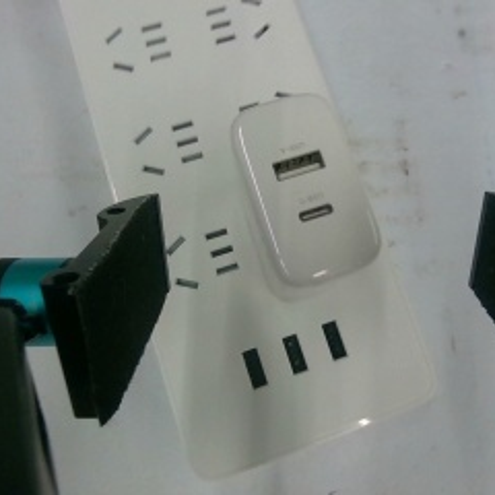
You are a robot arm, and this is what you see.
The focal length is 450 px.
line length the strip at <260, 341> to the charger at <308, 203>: 5.9 cm
